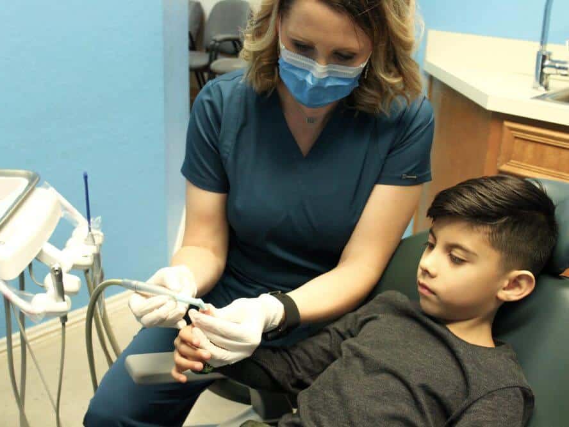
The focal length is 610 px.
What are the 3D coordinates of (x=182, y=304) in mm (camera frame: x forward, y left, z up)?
(1012, 169, -151)

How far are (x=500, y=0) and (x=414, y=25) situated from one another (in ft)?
4.90

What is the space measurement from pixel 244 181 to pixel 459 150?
134 centimetres

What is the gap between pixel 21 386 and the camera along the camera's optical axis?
50.2 inches

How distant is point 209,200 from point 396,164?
39 centimetres

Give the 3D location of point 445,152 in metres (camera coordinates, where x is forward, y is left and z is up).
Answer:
(2.51, -0.65, 0.25)

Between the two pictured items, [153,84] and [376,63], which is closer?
[376,63]

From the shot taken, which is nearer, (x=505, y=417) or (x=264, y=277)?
(x=505, y=417)

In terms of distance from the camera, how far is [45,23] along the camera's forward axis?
1726 millimetres

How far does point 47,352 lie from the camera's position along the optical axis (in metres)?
2.03

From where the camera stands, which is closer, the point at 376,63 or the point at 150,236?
the point at 376,63

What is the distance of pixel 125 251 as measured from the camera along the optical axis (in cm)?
216

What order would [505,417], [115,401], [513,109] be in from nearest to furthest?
1. [505,417]
2. [115,401]
3. [513,109]

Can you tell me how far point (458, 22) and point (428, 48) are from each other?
0.18m

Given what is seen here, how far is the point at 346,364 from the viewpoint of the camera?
1.06 m

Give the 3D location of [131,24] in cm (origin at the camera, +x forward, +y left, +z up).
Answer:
(191, 48, 59)

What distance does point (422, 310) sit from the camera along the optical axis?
1.12 m

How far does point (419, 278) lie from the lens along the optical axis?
43.1 inches

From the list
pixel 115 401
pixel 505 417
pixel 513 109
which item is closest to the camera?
pixel 505 417

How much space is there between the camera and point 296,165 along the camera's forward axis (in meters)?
1.26

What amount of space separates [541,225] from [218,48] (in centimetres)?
367

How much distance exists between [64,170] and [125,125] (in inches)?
9.8

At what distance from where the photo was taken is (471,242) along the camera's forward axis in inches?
40.9
